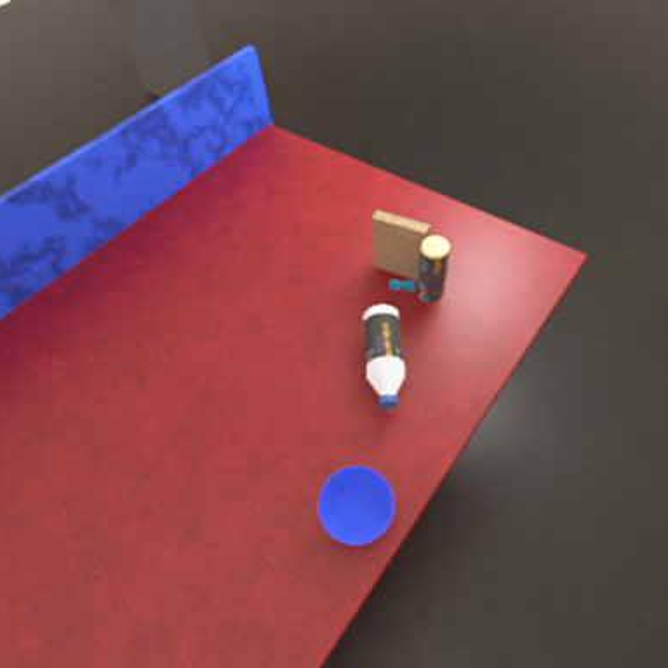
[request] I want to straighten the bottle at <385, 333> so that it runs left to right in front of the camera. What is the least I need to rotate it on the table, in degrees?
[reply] 90
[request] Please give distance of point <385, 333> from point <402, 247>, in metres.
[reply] 0.19
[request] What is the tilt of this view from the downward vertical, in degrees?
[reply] 35
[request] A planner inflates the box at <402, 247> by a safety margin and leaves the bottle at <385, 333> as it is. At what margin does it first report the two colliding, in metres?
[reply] 0.12
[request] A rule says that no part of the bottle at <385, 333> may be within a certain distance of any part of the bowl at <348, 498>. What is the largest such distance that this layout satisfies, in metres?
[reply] 0.11
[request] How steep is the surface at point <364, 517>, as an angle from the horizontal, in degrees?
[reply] 1
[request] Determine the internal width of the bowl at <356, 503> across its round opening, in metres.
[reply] 0.11
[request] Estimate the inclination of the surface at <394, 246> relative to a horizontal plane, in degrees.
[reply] 90
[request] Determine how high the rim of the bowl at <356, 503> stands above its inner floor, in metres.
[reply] 0.03
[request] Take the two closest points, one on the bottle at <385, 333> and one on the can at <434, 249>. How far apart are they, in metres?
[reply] 0.07
